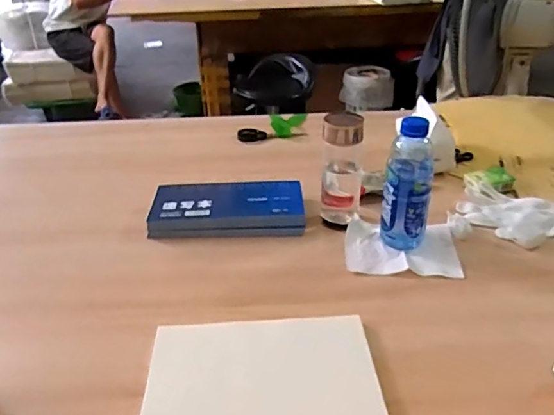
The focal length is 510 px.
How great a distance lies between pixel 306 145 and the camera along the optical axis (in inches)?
46.49

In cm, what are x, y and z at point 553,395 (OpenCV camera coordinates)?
(29.7, 20.3, 55.2)

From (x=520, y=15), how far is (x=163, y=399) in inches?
50.33

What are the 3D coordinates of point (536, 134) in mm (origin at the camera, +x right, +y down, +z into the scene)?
(556, -157, 1098)

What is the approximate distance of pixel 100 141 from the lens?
113.7 cm

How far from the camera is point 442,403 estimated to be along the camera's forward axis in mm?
562

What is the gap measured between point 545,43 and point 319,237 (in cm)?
92.9

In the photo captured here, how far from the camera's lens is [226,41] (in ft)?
8.268

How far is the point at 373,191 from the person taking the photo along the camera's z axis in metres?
0.920

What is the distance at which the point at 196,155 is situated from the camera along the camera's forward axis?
115.3 cm

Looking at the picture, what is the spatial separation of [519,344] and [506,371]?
1.90 inches

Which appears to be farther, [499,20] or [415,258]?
[499,20]

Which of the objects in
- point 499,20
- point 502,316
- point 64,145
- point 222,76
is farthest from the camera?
point 222,76

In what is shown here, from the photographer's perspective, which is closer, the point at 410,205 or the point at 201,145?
the point at 410,205

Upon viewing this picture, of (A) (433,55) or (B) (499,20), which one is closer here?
(B) (499,20)

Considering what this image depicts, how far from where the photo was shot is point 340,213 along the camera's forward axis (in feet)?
2.865

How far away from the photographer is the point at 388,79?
8.622ft

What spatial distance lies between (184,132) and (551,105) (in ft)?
2.835

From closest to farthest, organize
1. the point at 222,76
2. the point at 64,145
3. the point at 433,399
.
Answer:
the point at 433,399 → the point at 64,145 → the point at 222,76

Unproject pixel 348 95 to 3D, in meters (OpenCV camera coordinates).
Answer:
(0.382, -0.598, 2.737)

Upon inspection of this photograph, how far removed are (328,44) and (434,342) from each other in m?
2.156

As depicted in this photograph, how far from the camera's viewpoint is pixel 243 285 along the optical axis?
29.76 inches

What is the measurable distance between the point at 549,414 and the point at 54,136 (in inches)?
41.31
